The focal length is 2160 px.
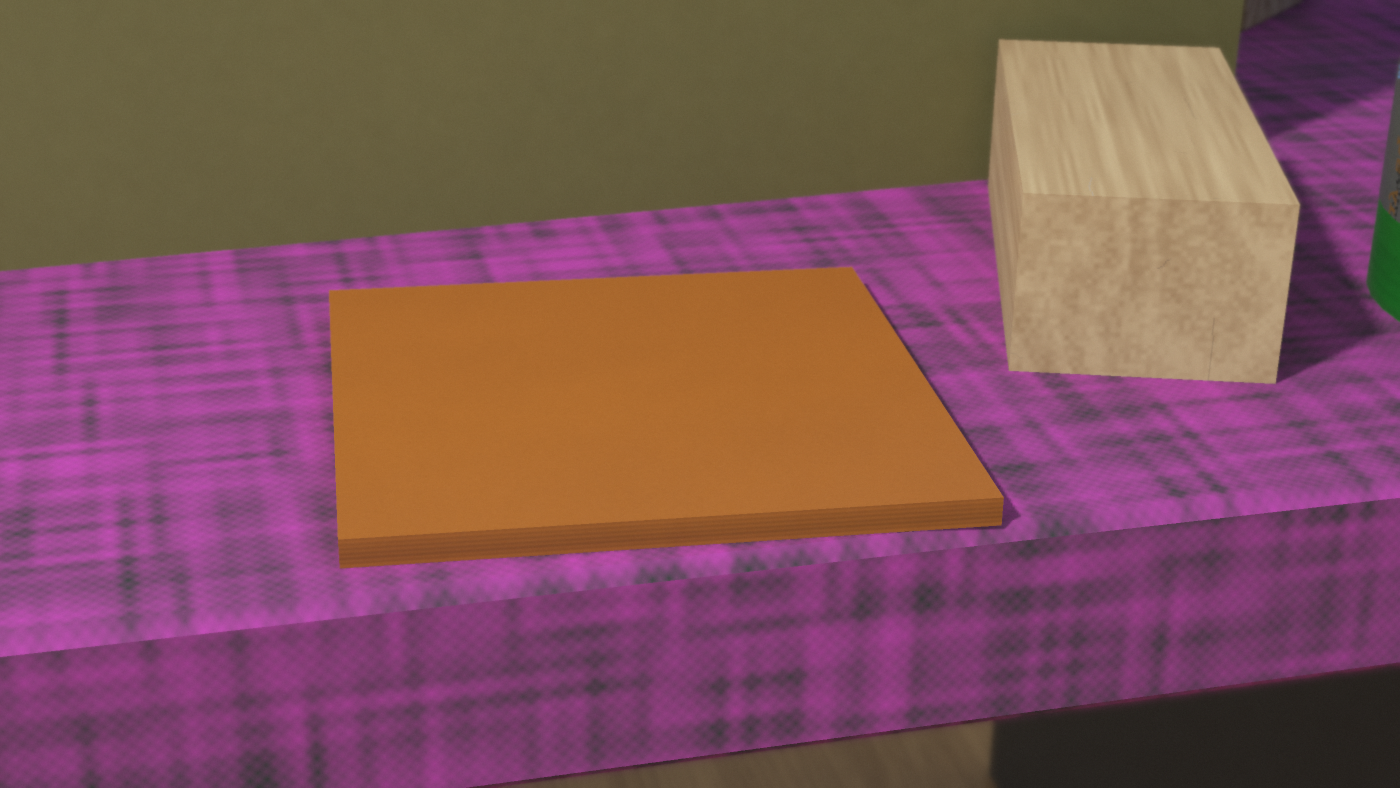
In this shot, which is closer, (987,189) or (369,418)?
(369,418)

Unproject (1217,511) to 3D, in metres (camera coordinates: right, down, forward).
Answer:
(0.068, 0.015, 0.282)

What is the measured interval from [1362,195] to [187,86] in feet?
0.690

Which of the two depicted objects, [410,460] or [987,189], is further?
[987,189]

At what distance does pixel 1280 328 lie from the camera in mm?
313

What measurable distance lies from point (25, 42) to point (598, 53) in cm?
9.3

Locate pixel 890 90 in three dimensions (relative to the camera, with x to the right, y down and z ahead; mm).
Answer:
(34, -55, 388)

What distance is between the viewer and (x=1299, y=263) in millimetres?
364

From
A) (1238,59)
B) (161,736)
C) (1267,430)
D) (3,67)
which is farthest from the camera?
(1238,59)

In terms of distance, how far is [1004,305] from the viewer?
0.336 m

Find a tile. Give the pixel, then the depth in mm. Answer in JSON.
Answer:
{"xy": [634, 418], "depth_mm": 293}

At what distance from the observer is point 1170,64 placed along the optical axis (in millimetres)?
373

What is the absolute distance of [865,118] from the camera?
38.9 cm

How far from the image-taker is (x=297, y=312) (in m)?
0.336

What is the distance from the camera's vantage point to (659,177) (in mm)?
381

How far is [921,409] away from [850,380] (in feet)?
0.043

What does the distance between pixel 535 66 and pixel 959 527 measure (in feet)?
0.432

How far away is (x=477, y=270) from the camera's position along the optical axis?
13.95 inches
